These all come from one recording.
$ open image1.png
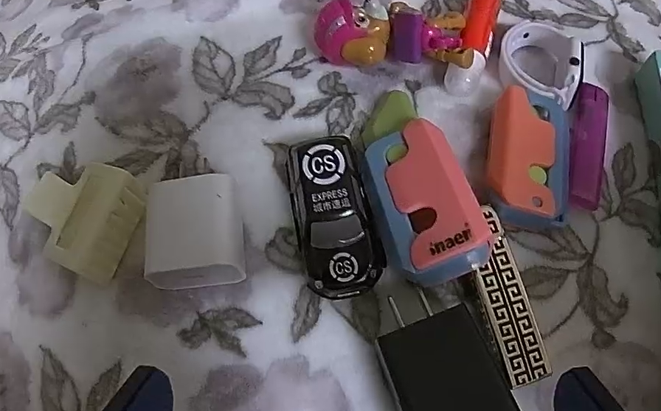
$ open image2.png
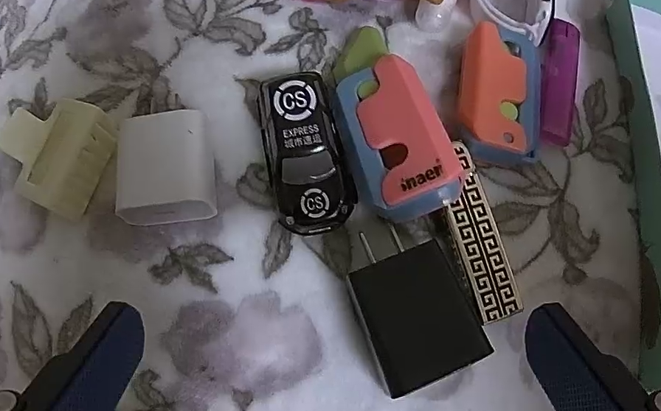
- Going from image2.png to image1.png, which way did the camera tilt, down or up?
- Up
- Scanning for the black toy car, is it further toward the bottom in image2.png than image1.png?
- No
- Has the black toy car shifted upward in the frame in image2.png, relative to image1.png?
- Yes
